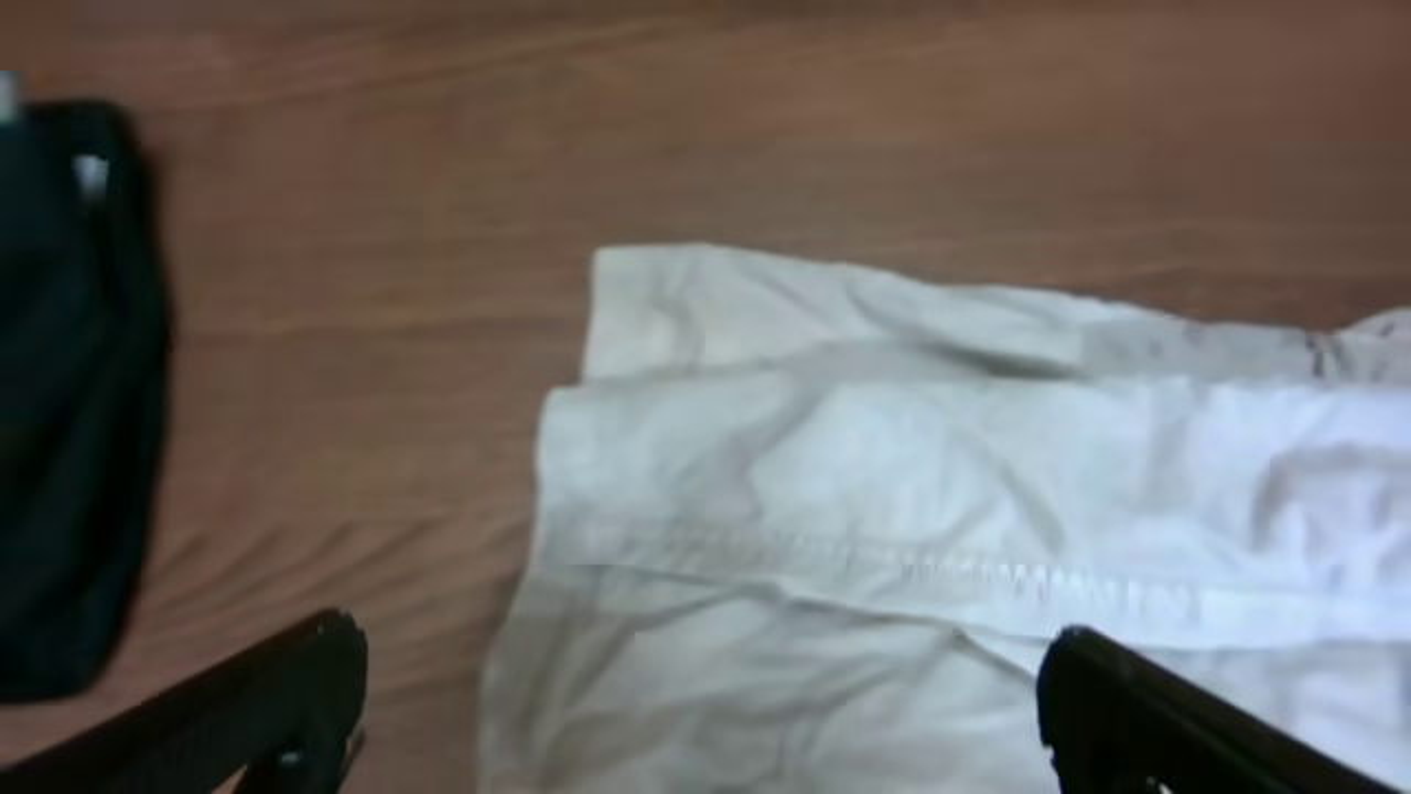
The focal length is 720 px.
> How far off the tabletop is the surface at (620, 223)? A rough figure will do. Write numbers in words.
Zero millimetres
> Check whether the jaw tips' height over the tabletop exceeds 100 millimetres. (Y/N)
Y
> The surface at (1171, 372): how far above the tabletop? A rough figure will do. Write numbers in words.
Fifteen millimetres
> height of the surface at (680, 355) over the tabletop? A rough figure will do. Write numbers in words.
Zero millimetres
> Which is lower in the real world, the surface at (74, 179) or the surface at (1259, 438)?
The surface at (1259, 438)
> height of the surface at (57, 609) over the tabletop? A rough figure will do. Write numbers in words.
Thirty-four millimetres
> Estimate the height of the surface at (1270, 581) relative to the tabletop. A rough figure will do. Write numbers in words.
Nineteen millimetres
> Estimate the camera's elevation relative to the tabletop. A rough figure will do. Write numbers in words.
Three hundred eleven millimetres
